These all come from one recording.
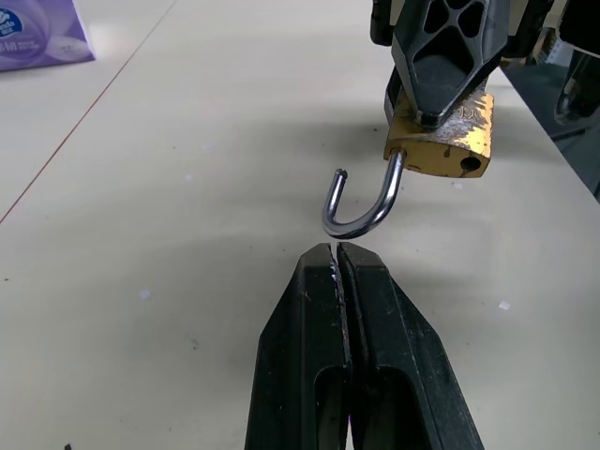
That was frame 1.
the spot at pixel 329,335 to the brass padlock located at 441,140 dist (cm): 6
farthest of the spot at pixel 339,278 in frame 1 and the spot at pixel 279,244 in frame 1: spot at pixel 279,244 in frame 1
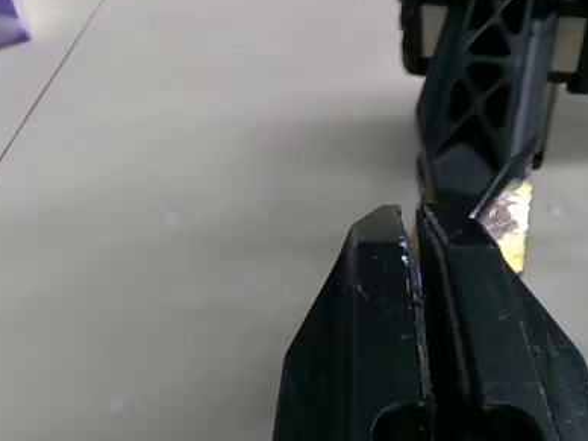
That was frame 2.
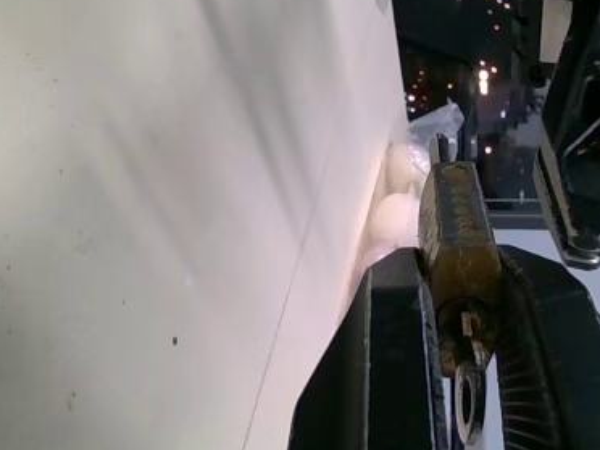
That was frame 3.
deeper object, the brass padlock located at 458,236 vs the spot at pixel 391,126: spot at pixel 391,126
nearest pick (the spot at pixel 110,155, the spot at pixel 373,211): spot at pixel 110,155
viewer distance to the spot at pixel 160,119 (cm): 21
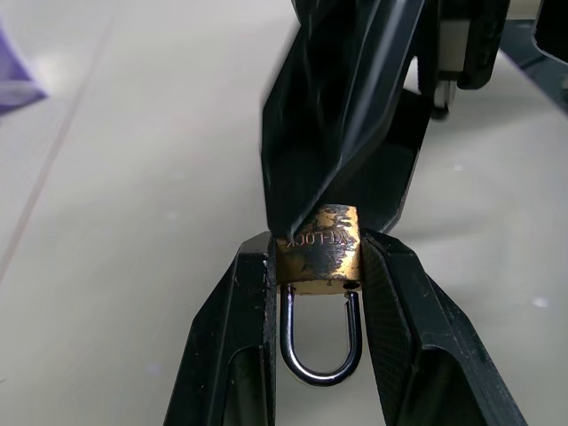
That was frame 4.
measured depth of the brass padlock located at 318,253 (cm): 9
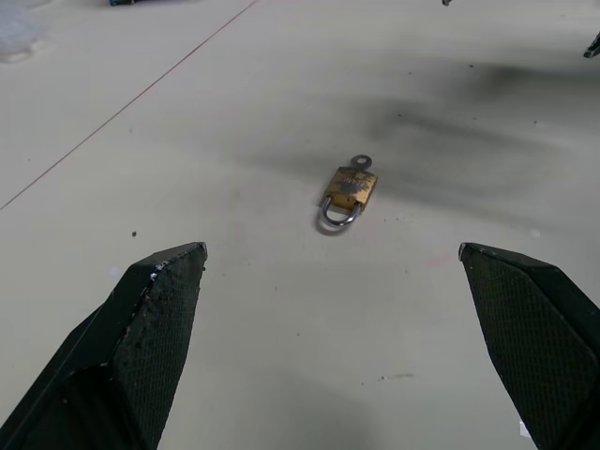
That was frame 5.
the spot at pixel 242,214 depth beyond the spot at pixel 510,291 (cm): 12
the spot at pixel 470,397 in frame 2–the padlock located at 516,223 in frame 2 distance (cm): 6
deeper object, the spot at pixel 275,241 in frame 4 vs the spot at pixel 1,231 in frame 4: spot at pixel 1,231 in frame 4
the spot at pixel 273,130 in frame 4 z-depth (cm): 8
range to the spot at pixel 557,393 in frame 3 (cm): 6
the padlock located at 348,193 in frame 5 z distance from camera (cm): 20
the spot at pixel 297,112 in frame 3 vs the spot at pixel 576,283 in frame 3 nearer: spot at pixel 576,283 in frame 3
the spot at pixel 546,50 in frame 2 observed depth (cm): 14
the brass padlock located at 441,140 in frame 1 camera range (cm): 9
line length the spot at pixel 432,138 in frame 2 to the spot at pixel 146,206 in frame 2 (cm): 20
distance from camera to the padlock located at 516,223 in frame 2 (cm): 11
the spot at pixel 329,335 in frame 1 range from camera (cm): 6
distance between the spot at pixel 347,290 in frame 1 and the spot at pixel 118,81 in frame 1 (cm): 35
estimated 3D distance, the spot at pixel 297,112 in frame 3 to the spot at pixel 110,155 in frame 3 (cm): 19
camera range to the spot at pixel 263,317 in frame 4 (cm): 6
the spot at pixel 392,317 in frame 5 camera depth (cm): 15
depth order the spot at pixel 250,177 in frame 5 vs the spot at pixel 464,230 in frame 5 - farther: spot at pixel 250,177 in frame 5
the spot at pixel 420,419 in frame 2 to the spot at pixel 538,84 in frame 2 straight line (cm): 10
